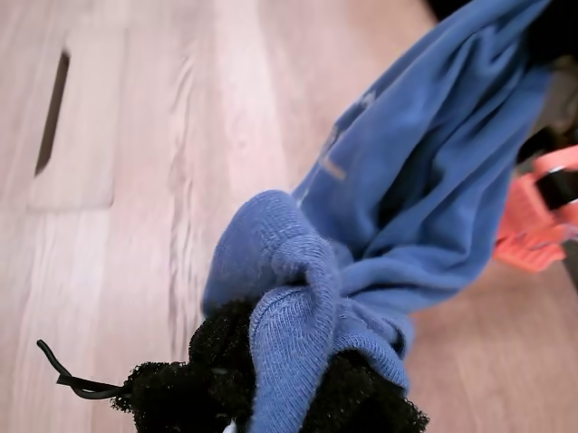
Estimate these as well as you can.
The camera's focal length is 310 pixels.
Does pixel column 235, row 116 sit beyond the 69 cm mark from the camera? No
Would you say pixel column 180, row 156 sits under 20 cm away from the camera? No
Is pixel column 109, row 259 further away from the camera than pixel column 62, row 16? No
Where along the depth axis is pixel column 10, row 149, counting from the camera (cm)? Roughly 36.1 cm
